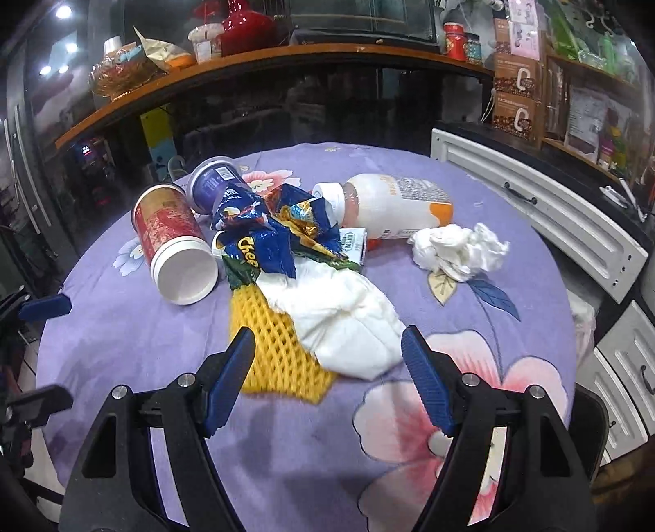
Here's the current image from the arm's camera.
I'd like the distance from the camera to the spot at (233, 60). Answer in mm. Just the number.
433
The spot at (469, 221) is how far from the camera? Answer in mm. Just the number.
276
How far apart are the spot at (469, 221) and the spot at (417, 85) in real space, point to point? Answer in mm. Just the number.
1264
